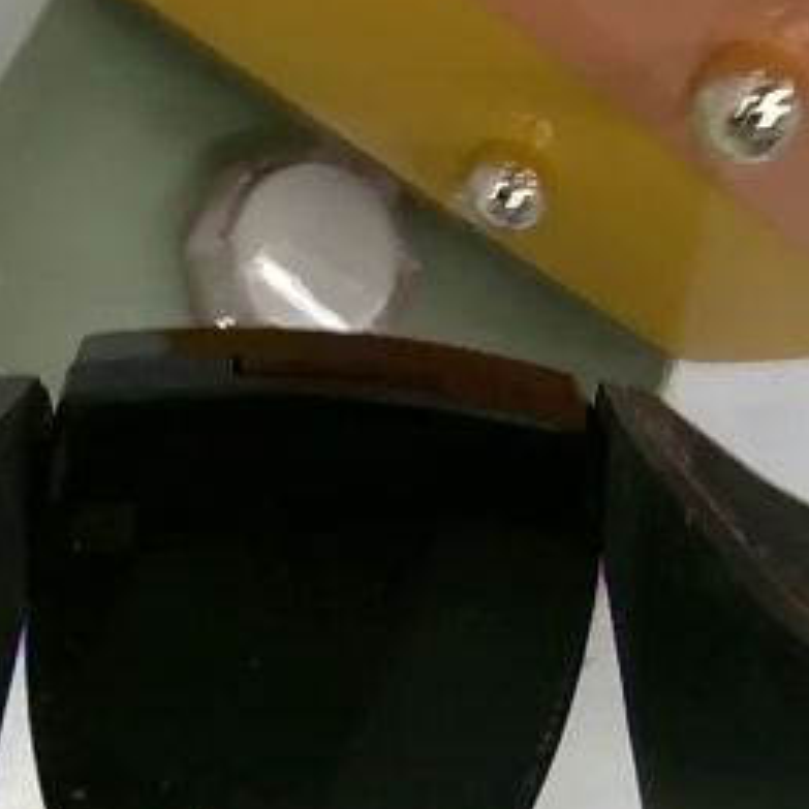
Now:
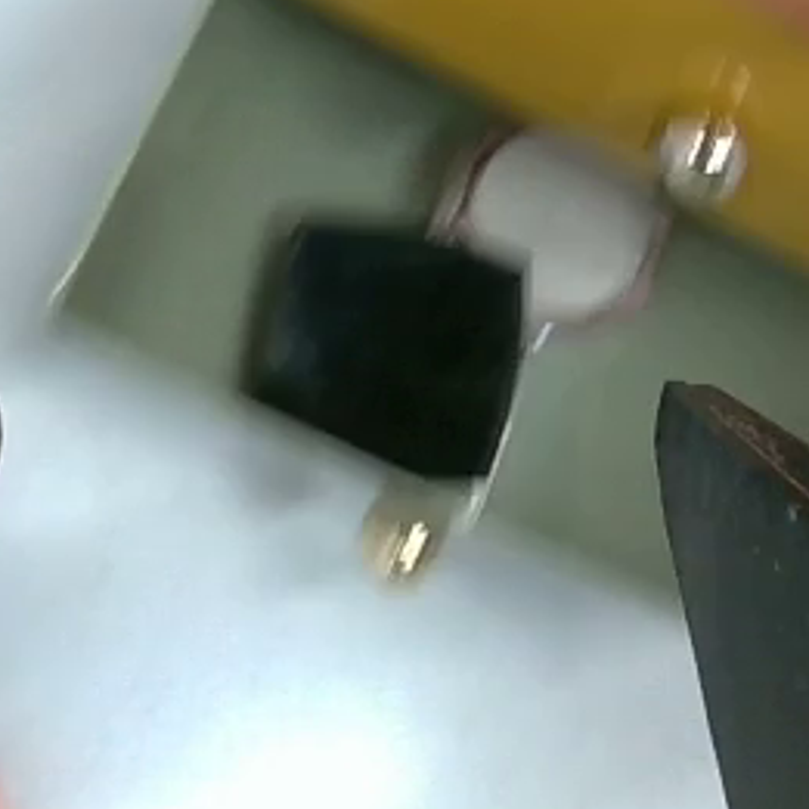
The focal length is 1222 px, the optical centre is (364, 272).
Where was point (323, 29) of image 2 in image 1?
[149, 37]
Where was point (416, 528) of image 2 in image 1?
hidden
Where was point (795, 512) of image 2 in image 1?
on the gripper
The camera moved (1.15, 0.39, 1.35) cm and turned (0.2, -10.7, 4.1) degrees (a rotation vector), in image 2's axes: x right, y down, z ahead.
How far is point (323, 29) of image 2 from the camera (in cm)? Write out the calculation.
Match in image 1: (149, 37)
Lens distortion: small
With the camera's turn undone = (149, 37) rotated by (-0.2, 10.7, -4.1) degrees = (364, 53)
Disparity in x = 364 - 323 = 41 px
Pixels from centre = 364 - 364 = 0 px
Depth = (focal length * move right - pixels from centre * move ahead) / disparity = (1222 * 1.15 - 0 * 1.35) / 41 = (1405.3 - 0) / 41 = 1405.3 / 41 = 34.3 cm
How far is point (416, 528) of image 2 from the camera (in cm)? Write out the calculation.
Match in image 1: hidden, so can't triangulate
Estimated depth ~ 32.7 cm
